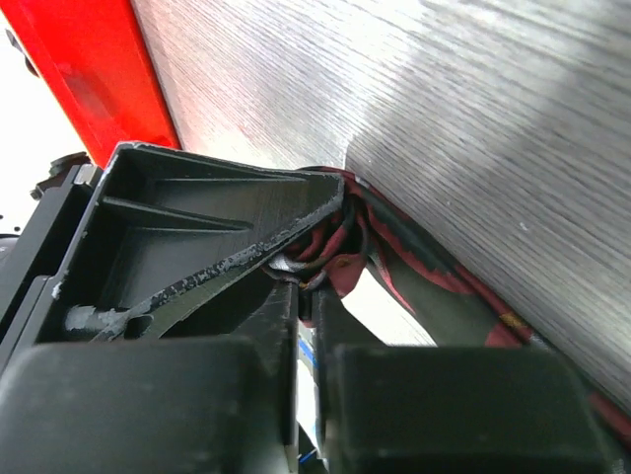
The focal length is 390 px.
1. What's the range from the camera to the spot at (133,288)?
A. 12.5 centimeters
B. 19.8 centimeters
A
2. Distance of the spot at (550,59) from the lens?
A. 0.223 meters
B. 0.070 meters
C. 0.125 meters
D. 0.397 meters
B
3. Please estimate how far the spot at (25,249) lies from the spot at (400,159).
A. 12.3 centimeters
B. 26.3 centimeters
A
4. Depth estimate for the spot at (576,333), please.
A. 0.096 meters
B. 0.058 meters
A
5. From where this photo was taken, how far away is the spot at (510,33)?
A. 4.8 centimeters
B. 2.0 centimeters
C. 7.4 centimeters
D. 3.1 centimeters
C
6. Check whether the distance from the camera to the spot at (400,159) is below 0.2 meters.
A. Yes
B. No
A
